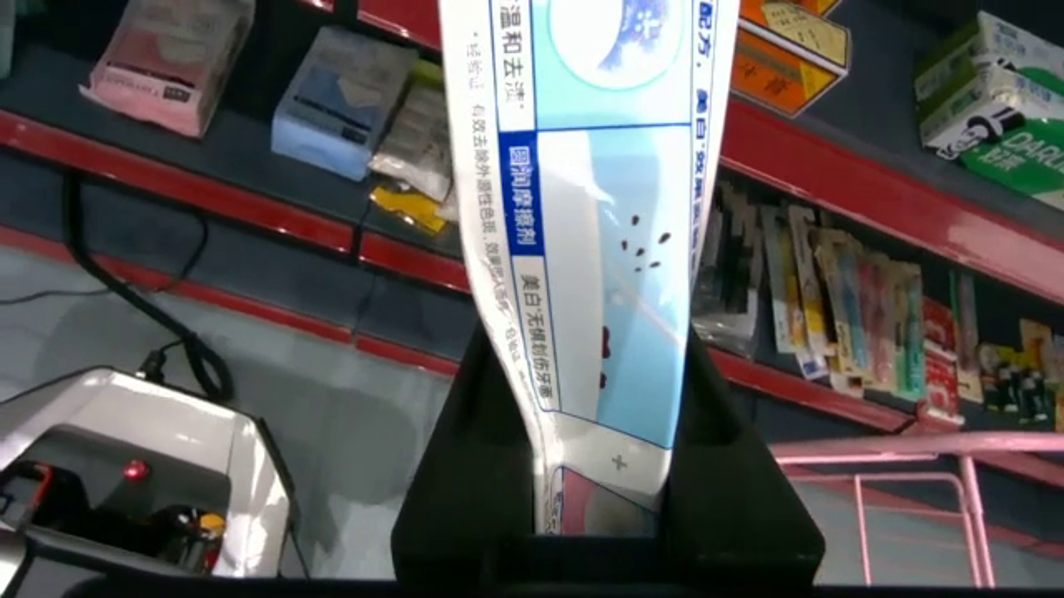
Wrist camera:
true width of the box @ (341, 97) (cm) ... 12
